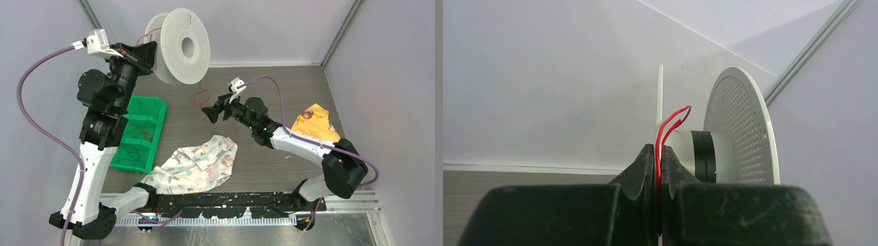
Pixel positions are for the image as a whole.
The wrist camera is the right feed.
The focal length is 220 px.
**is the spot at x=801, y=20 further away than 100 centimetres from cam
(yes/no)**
No

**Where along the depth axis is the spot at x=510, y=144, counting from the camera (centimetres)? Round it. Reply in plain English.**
From where the picture was taken, the spot at x=510, y=144 is about 65 centimetres away.

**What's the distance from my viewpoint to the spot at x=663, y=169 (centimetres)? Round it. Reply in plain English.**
The spot at x=663, y=169 lies at roughly 10 centimetres from the camera.

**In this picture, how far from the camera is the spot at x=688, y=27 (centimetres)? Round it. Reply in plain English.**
The range from the camera to the spot at x=688, y=27 is 62 centimetres.

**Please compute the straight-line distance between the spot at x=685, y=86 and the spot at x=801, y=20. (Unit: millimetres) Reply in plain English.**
Measured point to point, the spot at x=685, y=86 and the spot at x=801, y=20 are 457 millimetres apart.

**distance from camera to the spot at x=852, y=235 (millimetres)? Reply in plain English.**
The distance from the camera to the spot at x=852, y=235 is 660 millimetres.

